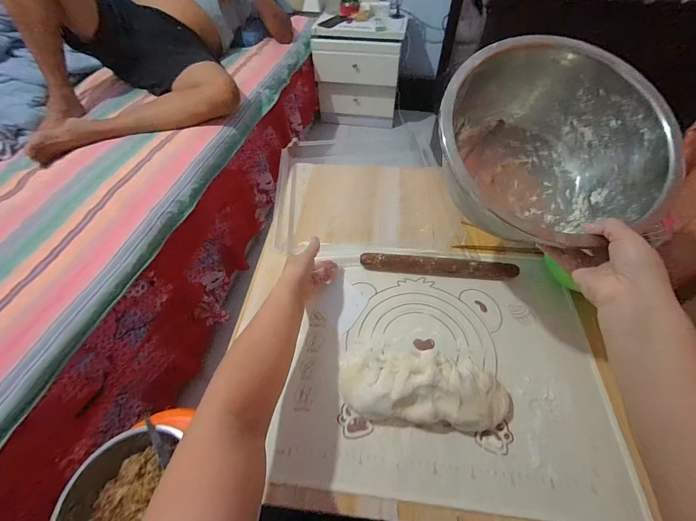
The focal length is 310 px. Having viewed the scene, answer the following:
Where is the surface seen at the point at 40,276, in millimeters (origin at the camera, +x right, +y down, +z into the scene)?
(-654, 33, 659)

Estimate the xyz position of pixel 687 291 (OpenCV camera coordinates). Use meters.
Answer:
(0.665, 0.061, 0.607)

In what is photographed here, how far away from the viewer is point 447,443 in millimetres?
416

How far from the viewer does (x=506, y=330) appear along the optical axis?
1.670ft

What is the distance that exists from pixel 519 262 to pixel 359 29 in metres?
1.491

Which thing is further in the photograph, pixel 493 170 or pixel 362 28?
pixel 362 28

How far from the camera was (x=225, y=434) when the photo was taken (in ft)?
0.958

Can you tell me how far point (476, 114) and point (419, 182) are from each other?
26.3cm

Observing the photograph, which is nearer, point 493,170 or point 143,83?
point 493,170

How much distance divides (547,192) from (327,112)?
5.204 ft

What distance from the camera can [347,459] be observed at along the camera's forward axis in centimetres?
41.0

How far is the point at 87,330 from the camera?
0.628m

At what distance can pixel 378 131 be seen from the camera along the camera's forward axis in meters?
1.886

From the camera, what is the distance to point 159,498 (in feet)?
0.812

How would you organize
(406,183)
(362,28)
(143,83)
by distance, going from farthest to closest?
1. (362,28)
2. (143,83)
3. (406,183)

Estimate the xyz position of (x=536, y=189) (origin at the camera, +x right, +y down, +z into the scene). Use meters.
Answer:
(0.297, -0.112, 0.490)

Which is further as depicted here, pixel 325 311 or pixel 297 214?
pixel 297 214

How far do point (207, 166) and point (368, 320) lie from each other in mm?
727

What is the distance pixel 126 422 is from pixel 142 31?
1316 millimetres

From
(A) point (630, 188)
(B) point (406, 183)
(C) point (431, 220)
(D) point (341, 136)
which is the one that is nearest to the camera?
(A) point (630, 188)

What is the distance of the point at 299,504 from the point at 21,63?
165.5 cm

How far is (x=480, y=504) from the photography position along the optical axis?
37.8 centimetres

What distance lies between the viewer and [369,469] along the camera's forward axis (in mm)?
403
